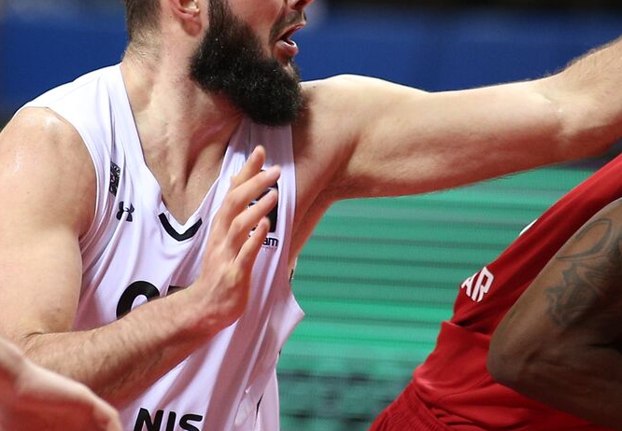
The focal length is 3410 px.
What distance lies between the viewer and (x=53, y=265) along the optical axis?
20.1ft

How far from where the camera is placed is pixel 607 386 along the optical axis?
6.28 meters

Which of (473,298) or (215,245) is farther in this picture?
(473,298)

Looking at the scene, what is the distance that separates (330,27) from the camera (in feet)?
50.2

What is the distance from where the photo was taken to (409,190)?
718 cm

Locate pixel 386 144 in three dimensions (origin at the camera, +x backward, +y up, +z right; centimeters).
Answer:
(-712, 15, 16)

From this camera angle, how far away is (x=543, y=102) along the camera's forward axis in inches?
277

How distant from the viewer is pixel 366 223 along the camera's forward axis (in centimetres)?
1398

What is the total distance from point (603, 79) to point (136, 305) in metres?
1.15

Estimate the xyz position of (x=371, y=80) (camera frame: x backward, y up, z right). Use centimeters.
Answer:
(-737, 29, 13)

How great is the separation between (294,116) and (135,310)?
0.91 m

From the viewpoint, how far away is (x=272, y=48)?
675 centimetres

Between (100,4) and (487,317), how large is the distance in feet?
34.5

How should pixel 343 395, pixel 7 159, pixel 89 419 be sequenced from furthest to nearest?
pixel 343 395
pixel 7 159
pixel 89 419

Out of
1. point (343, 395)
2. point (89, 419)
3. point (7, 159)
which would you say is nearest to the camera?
point (89, 419)

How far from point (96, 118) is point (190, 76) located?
29 centimetres

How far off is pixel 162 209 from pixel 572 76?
1.03 m

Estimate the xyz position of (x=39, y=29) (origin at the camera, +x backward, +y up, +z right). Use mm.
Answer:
(-16368, 892, -1299)

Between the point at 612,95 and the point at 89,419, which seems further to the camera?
the point at 612,95

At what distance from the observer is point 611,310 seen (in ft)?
20.5

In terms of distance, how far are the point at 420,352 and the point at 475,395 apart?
21.3 feet

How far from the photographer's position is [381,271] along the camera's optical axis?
13895 mm
